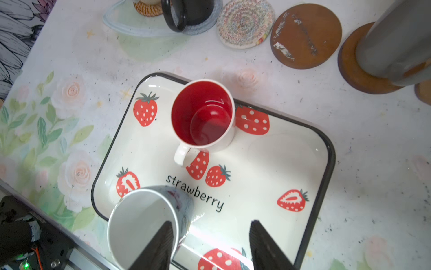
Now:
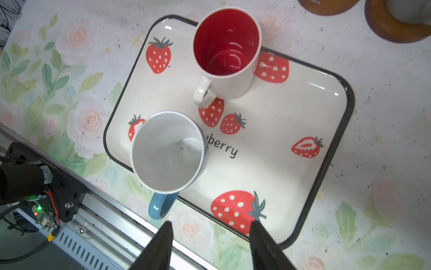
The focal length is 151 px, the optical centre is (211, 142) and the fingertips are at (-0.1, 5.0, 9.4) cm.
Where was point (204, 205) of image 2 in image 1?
[191, 264]
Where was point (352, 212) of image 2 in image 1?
out of view
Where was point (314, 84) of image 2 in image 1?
[294, 137]
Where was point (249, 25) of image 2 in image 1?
[223, 94]
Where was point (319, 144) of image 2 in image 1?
[305, 197]
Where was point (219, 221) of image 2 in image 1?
out of view
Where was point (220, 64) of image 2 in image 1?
[201, 123]
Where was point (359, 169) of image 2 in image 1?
[348, 223]
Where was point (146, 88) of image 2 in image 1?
[133, 141]
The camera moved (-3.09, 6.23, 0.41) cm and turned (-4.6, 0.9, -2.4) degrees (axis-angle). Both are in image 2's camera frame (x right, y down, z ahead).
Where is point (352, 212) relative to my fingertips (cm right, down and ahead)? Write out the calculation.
Same point in image 1: out of view, so can't triangulate
Estimated depth ≈ 22.3 cm
Right of the camera ≈ 21.0 cm
Down from the camera ≈ 9.6 cm
Offset = (right, down, depth) - fingertips = (21.0, 9.6, 22.3) - (-0.1, 5.0, 9.4) = (21.1, 4.6, 12.9) cm
Between the fingers? no
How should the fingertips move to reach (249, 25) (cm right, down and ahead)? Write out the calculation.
Same point in image 1: (223, 94)
Lens distortion: small, but non-square pixels can throw off triangulation
Estimated depth ≈ 18.9 cm
Right of the camera ≈ 4.8 cm
Down from the camera ≈ -13.7 cm
Offset = (right, down, depth) - fingertips = (4.8, -13.7, 18.9) - (-0.1, 5.0, 9.4) = (4.9, -18.7, 9.5) cm
Between the fingers? no
